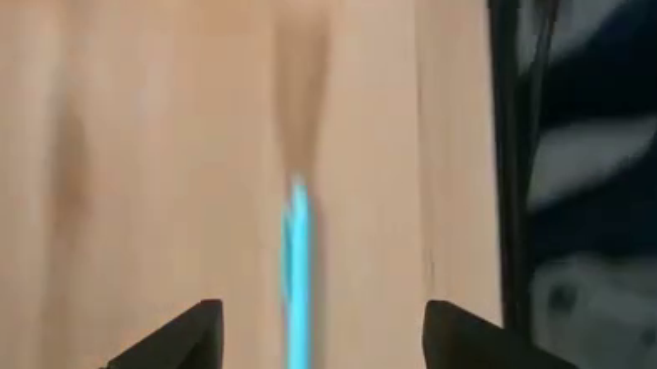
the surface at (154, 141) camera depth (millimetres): 226
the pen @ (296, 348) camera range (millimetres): 237
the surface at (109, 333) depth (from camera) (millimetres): 202
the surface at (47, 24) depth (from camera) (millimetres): 214
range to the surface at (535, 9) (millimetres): 360
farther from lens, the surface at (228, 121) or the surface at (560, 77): surface at (560, 77)
